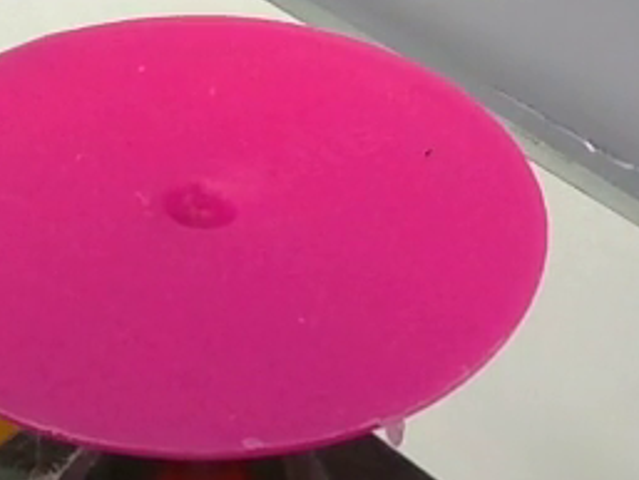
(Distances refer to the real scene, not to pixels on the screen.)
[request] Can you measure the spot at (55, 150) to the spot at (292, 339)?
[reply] roughly 37 millimeters
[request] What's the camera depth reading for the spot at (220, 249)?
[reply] roughly 101 millimeters
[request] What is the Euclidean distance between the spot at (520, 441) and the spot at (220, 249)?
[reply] roughly 436 millimeters
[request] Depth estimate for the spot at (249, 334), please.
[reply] roughly 94 millimeters
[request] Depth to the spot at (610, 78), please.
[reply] roughly 585 millimeters
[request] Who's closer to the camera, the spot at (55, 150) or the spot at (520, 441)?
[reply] the spot at (55, 150)
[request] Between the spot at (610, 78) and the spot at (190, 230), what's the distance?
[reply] roughly 524 millimeters
